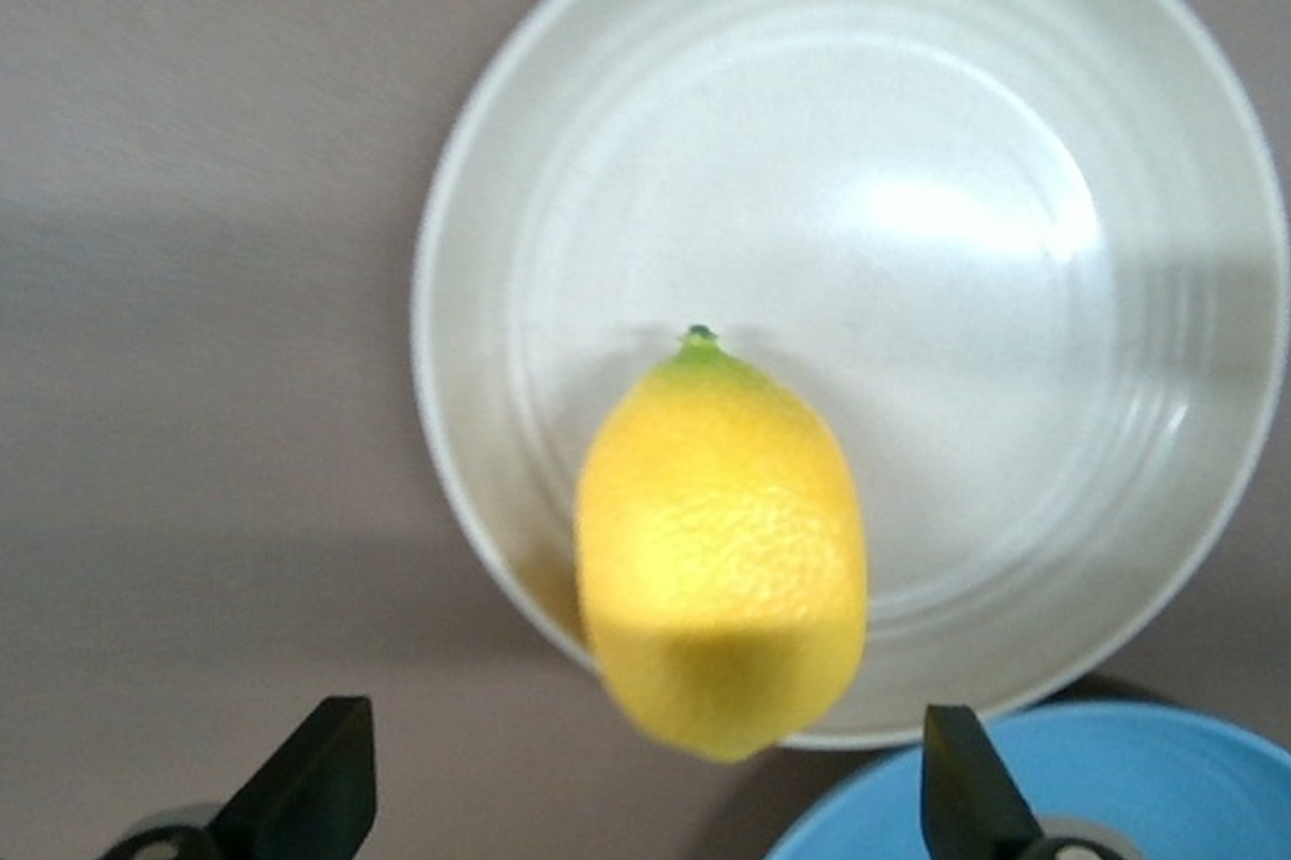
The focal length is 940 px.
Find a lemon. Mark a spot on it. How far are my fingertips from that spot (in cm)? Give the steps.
Where the fingertips would meet: pixel (649, 748), depth ≈ 16.4 cm
Lemon: pixel (721, 552), depth ≈ 17.8 cm
Forward = object depth − fingertip depth = 17.8 − 16.4 = 1.4 cm
Right of the fingertips ≈ 1.3 cm
Down from the fingertips ≈ -3.2 cm
Distance = √(forward² + right² + down²) = √(1.4² + 1.3² + (-3.2)²) = 3.7 cm
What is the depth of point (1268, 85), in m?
0.225
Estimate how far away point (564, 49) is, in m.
0.194
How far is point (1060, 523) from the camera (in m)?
0.233
